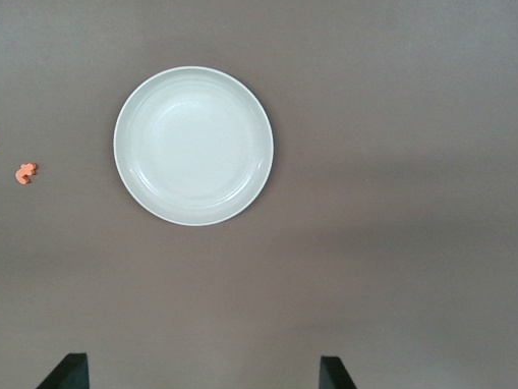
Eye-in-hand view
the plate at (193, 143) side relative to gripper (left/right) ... Left.
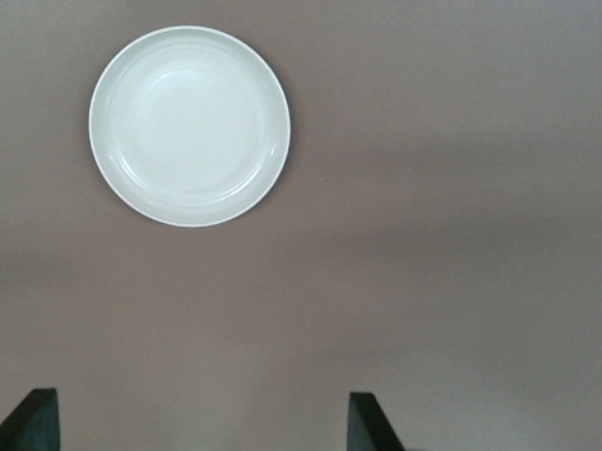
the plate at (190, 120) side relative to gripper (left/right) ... Left.
